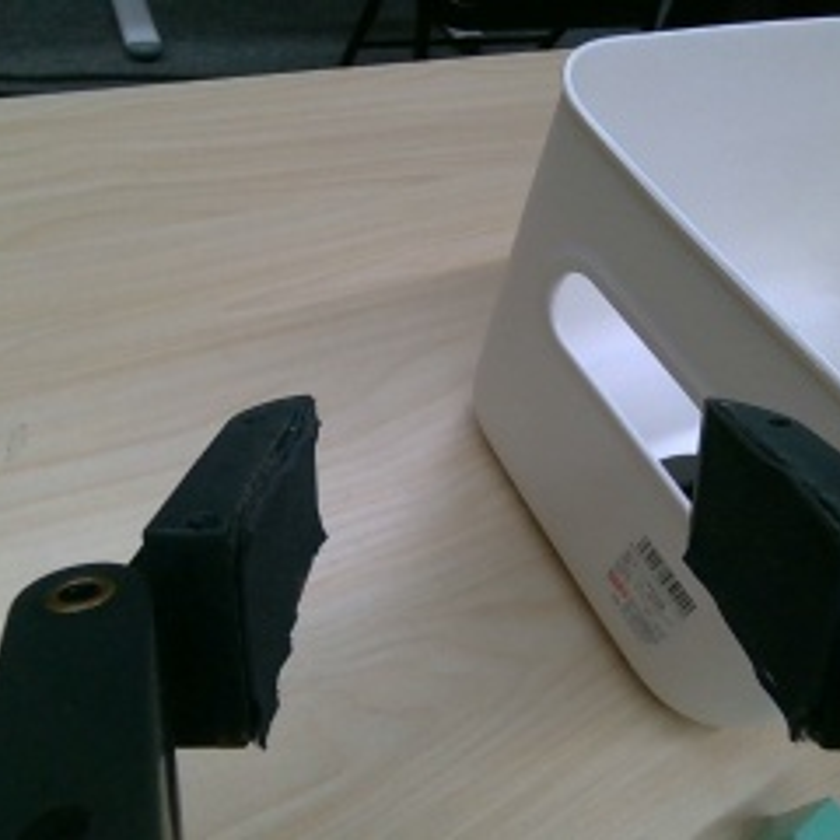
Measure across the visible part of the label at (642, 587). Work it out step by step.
Actual size: about 2.5 cm
Opposite edges: (620, 556), (671, 627)
Size in the image = sqrt((671 - 620)^2 + (627 - 556)^2) = 87 px
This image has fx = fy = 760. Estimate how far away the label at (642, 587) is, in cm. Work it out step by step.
Distance = focal length * actual size / size in the image = 760 * 2.5 / 87 = 21.8 cm
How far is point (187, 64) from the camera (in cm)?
155.7
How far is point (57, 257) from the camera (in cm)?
32.7
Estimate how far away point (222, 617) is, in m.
0.078
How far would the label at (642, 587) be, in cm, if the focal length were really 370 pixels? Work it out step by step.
Distance = focal length * actual size / size in the image = 370 * 2.5 / 87 = 10.6 cm
